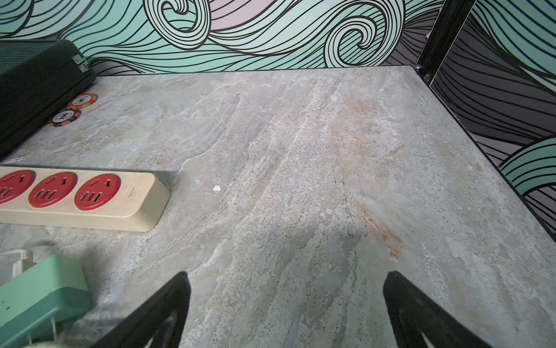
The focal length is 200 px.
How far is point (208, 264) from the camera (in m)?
0.170
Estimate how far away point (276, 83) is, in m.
0.352
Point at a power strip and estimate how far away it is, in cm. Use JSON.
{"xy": [118, 201], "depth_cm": 17.8}
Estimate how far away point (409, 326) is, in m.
0.079
